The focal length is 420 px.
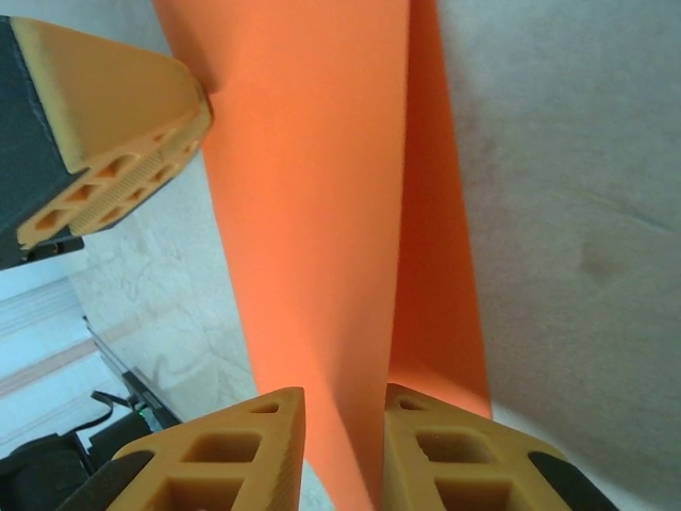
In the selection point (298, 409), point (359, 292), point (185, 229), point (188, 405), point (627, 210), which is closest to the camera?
point (627, 210)

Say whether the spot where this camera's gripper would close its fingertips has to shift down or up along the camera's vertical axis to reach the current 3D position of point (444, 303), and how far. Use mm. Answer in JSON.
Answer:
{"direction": "up", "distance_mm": 23}

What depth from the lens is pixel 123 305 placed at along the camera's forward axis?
0.368 m

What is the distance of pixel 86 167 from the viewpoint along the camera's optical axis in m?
0.100

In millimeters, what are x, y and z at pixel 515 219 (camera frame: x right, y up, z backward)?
(31, 6, -73)

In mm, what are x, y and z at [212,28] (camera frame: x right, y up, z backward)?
(-34, 61, -113)

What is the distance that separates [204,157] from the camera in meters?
0.145

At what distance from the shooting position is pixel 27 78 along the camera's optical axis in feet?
0.308

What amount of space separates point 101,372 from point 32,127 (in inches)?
28.20

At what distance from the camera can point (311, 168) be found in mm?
103

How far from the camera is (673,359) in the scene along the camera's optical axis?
0.063 meters

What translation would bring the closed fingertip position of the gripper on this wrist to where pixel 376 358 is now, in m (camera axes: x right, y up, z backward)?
(0.009, 0.008, -0.008)

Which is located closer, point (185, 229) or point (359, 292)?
point (359, 292)

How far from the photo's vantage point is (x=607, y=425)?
0.246 feet

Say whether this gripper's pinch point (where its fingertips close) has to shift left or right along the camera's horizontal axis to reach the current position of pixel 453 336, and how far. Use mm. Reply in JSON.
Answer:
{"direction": "right", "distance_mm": 25}

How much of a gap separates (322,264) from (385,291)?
0.90 inches

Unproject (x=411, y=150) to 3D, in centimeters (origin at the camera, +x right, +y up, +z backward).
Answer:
(1.4, 2.0, -8.0)

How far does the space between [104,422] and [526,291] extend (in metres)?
0.503

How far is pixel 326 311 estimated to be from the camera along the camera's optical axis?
0.119 metres

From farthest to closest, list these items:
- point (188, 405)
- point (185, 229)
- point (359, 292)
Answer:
point (188, 405)
point (185, 229)
point (359, 292)

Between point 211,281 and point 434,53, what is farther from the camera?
point 211,281

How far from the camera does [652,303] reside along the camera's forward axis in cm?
6.2

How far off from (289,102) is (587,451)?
0.098 m

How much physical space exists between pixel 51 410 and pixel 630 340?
2.636ft

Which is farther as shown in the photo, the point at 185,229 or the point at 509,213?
the point at 185,229

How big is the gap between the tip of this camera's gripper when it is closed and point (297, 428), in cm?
1.6

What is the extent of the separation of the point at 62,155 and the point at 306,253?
0.064 metres
